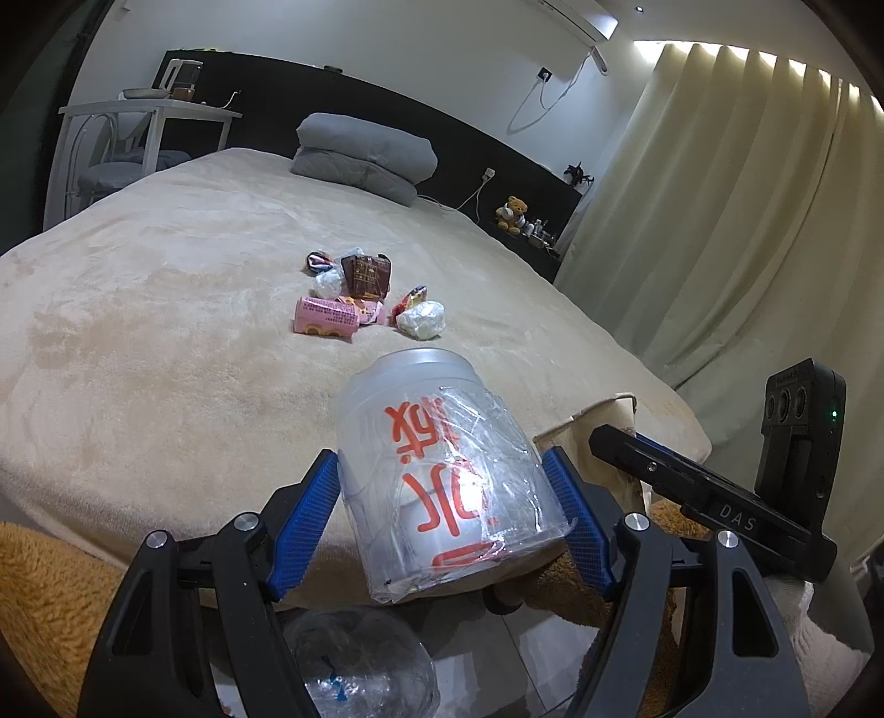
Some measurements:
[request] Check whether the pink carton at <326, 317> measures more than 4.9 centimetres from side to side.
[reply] No.
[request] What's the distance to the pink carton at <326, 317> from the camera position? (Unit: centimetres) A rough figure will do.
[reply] 32
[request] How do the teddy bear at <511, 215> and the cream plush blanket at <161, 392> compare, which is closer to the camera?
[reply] cream plush blanket
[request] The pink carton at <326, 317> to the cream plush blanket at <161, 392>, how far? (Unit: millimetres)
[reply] 175
